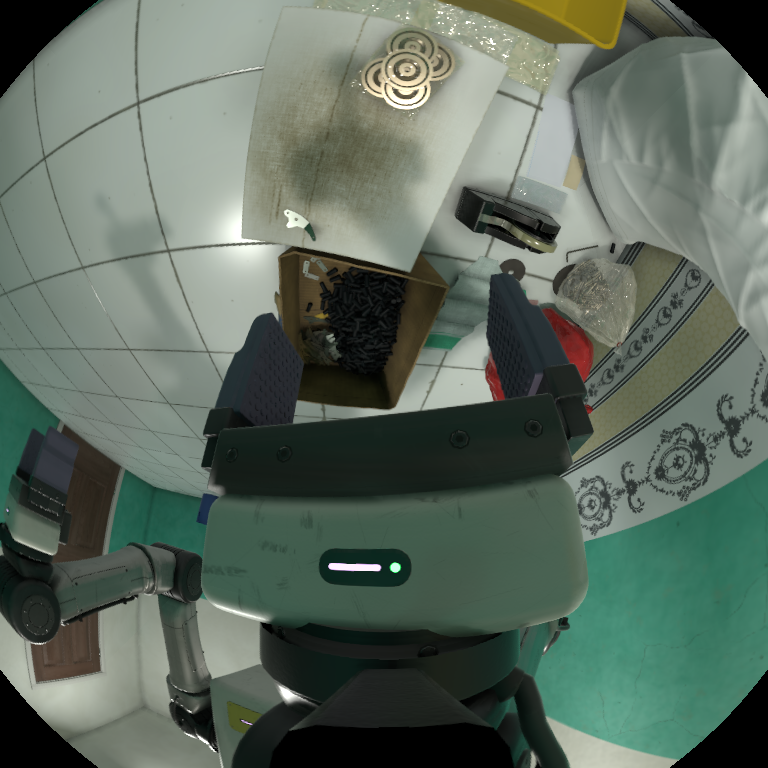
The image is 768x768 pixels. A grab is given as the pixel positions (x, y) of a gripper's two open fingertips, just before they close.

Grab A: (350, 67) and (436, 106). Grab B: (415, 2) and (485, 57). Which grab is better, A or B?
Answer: A

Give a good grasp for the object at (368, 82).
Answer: [[372, 47], [442, 91]]

